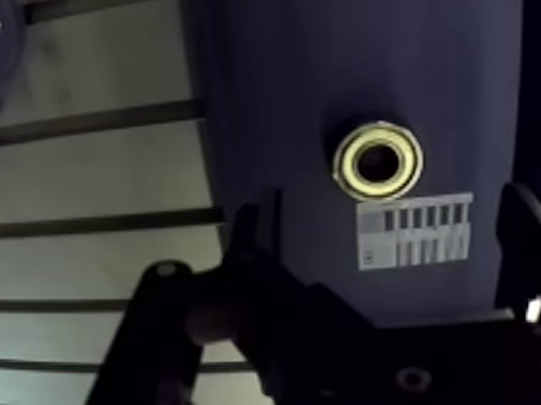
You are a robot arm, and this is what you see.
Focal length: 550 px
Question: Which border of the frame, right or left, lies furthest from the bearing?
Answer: left

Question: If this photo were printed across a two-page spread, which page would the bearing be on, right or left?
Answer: right

